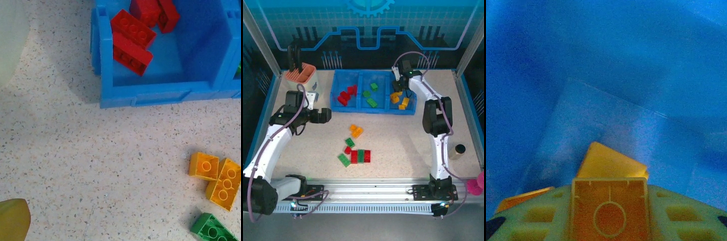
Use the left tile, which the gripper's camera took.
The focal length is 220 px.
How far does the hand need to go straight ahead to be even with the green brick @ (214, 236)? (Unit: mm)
108 mm
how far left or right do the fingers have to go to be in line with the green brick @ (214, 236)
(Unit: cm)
right 9.8 cm
